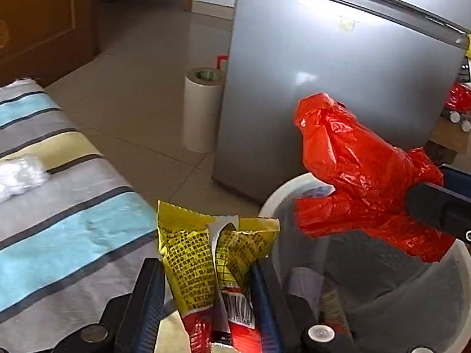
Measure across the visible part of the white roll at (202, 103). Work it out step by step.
True span ≈ 26.9 cm
Endpoints: (197, 151), (206, 68)
Span in pixels = √((206 − 197)² + (151 − 68)²) = 83 px
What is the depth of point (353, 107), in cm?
66.2
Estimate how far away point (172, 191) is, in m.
0.979
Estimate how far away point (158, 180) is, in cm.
101.1
